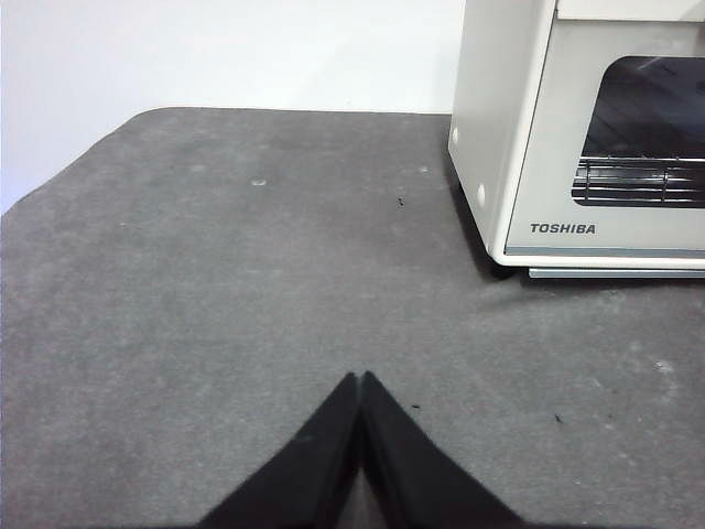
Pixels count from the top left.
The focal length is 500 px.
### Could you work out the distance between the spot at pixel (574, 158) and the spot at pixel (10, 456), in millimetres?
338

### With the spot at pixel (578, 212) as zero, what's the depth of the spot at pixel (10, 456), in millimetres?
-80

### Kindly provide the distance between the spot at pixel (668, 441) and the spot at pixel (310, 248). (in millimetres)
265

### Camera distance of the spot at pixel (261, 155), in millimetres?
566

